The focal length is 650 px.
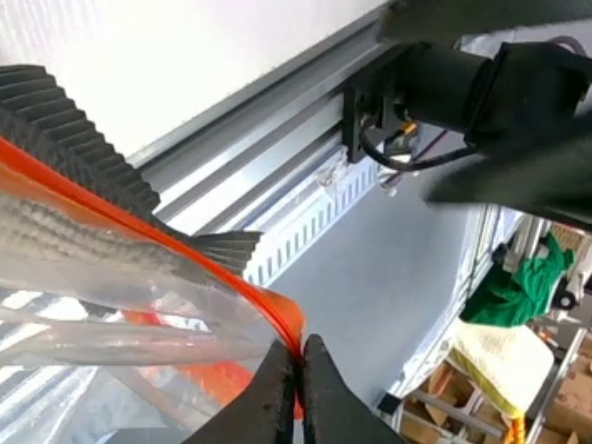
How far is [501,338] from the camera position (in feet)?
6.319

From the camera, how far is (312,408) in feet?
0.327

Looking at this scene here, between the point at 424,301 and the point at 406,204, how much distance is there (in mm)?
248

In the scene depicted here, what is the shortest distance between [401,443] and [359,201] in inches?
18.81

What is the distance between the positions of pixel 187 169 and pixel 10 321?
121 mm

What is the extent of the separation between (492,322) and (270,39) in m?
1.307

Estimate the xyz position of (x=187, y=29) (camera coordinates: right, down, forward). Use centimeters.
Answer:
(-5.2, -9.2, 31.6)

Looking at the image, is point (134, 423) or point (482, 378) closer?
point (134, 423)

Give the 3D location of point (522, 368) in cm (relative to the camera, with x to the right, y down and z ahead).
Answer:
(67.7, 43.2, 190.1)

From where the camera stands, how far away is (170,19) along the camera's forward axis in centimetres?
30.5

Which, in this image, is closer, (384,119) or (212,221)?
(212,221)

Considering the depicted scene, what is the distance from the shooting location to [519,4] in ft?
0.554

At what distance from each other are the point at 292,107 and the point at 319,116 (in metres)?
0.036

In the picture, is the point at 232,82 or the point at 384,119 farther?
the point at 384,119

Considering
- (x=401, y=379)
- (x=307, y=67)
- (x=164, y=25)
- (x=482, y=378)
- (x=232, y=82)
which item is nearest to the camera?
(x=164, y=25)

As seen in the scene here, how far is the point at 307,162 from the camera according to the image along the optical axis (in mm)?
462

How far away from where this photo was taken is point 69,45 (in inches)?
10.30

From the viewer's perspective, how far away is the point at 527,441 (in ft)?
13.499

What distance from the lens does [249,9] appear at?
13.82 inches

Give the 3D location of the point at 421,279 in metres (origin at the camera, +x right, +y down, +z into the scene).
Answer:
(0.157, 0.071, 0.812)

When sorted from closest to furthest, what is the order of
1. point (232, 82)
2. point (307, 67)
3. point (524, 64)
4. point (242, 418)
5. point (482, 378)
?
1. point (242, 418)
2. point (232, 82)
3. point (307, 67)
4. point (524, 64)
5. point (482, 378)

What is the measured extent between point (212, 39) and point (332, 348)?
374mm

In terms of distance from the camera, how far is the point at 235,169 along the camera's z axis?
39.1 cm
